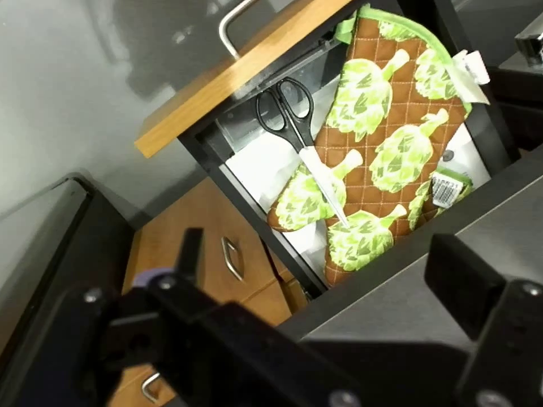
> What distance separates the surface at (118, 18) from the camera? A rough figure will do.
1.08 m
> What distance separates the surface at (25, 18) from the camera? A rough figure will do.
1.04 m
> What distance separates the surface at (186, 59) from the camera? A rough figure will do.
1.15 m
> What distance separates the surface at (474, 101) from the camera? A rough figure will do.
0.41 m
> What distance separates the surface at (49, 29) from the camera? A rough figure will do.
1.06 m
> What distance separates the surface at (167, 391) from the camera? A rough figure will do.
0.50 m
